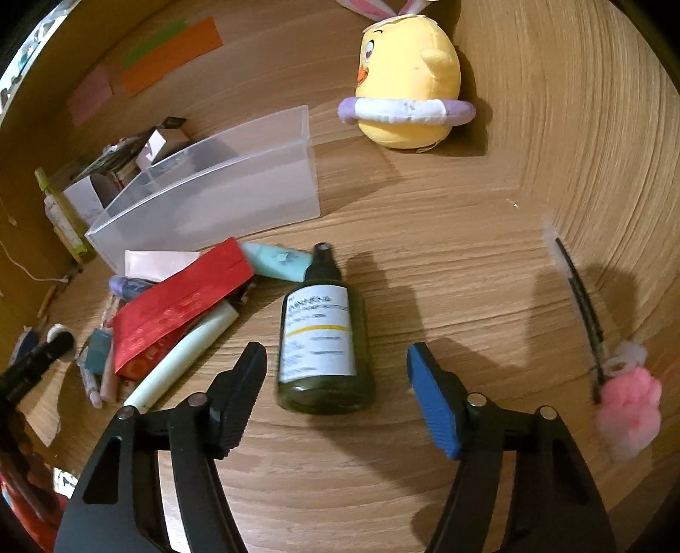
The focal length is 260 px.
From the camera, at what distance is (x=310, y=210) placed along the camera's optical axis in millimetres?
215

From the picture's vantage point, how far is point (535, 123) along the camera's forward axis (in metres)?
0.14

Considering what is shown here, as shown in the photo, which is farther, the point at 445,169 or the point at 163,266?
the point at 445,169

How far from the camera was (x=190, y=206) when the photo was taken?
0.19 m

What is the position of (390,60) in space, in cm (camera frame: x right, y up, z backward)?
(5.4, 21.9, -18.7)

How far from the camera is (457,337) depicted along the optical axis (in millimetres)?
126

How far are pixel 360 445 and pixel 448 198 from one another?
0.654 ft

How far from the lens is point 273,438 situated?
0.360 ft

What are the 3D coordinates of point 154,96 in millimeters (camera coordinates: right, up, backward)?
(-313, 320, -282)

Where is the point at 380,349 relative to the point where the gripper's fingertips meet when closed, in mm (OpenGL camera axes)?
(22, 2, -3)

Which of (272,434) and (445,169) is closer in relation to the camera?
(272,434)

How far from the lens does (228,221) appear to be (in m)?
0.21

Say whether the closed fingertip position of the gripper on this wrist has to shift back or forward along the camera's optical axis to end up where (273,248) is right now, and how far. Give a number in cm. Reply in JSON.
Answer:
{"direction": "forward", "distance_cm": 4.6}

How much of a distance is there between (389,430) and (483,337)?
0.07 metres

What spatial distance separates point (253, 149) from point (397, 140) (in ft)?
0.60

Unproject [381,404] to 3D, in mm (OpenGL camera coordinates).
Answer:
(21, -57, -113)

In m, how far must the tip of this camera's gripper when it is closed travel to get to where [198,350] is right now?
0.09

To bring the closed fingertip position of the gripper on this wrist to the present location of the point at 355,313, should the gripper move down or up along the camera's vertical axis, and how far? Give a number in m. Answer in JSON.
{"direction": "up", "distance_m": 0.023}

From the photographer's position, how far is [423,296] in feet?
0.49

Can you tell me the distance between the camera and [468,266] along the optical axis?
155mm

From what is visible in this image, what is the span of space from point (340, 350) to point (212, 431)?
0.06 meters

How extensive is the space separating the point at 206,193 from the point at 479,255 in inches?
8.32

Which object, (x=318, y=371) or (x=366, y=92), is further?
(x=366, y=92)

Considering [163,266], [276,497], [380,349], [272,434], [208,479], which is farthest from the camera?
[163,266]

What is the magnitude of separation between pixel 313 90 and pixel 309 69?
0.04 m

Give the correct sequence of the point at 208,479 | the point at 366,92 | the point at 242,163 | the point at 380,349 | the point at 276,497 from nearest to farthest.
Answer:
the point at 208,479
the point at 276,497
the point at 380,349
the point at 242,163
the point at 366,92

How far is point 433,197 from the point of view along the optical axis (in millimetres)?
211
